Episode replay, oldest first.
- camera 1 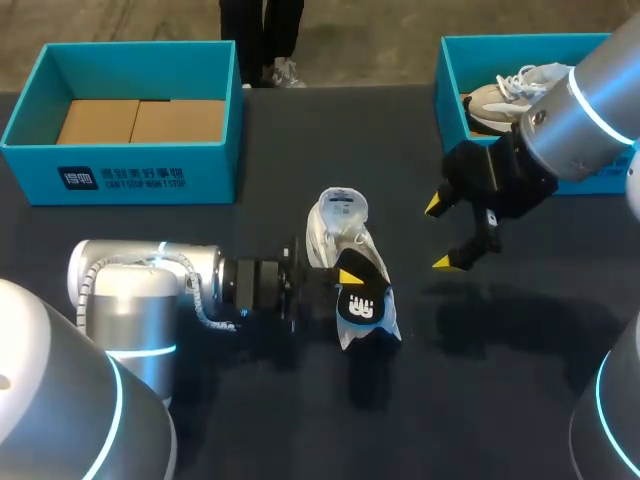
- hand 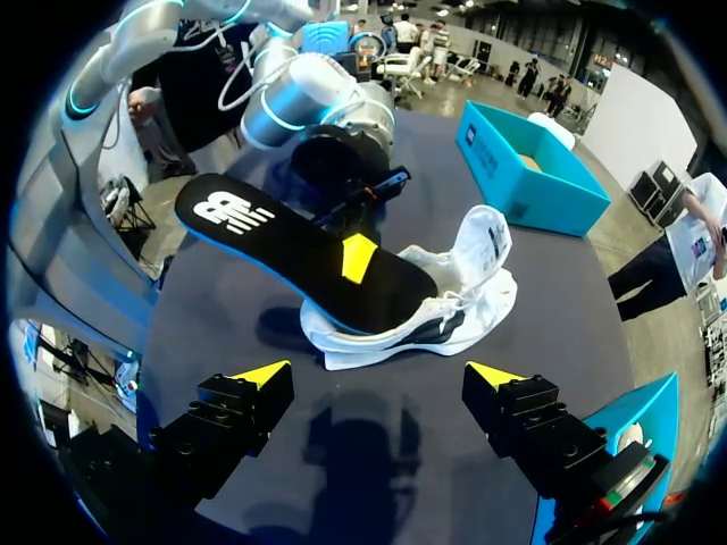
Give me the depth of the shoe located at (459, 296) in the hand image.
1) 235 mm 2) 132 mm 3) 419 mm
1
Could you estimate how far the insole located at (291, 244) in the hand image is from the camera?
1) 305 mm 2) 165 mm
2
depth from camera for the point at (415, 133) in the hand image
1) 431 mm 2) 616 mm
2
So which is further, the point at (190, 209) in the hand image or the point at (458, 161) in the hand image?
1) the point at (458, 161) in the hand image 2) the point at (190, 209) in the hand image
1
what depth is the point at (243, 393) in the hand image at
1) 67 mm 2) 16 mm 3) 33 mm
1
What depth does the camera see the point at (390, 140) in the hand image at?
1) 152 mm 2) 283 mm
2
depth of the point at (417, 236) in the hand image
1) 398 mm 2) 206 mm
1
